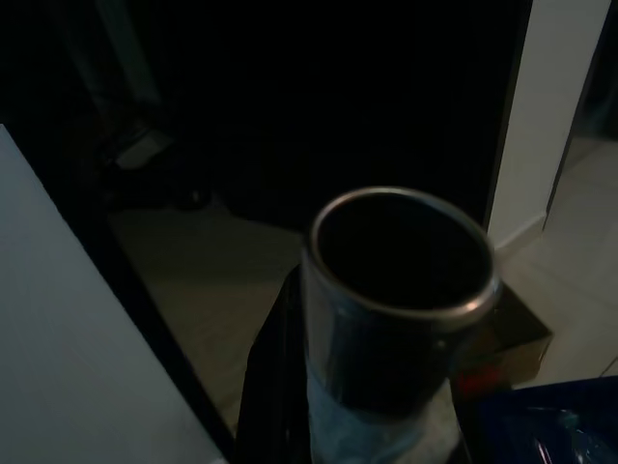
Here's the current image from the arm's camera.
What distance separates the point at 524,375 from the camera? (in cm) Roughly is fine. about 81 centimeters
Work out which of the point at 513,358 and the point at 26,273 is closer to the camera. the point at 26,273
How much extra depth does the point at 572,111 have over the point at 39,262? (in cm) Roughly is fine. about 56 centimeters
If I drew a straight line from the point at 524,375 to the point at 568,355, how long would it be? (in cm) Roughly is fine. about 13 centimeters
What's the camera depth reading for the point at 528,132? (in cm) Roughly is fine. about 85 centimeters
How far is the point at 568,355 from where the picture was taken? (in cm) Roughly is fine. about 85 centimeters
For the log: distance between the point at 26,273 and the point at 513,358? (in cm) Roughly is fine. about 81 centimeters
What is the true 3D distance from the point at 572,111 to the point at 39,262? (in cm) Roughly is fine. about 111 centimeters
